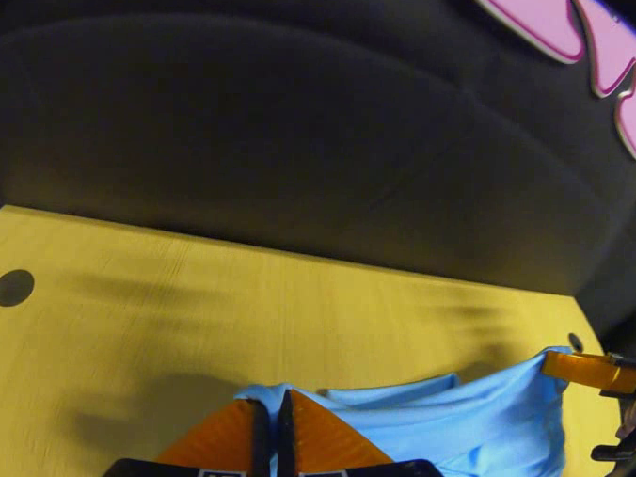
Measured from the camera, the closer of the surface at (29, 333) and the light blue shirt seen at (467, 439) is the surface at (29, 333).
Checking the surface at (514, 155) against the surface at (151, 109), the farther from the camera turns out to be the surface at (514, 155).
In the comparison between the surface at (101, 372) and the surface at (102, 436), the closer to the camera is the surface at (102, 436).
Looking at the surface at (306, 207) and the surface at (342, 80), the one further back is the surface at (306, 207).
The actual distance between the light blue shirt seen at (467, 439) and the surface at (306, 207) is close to 29.8 centimeters.
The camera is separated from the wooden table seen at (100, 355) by 18.1 centimeters.
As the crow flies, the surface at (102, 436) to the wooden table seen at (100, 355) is 8.0 centimeters.
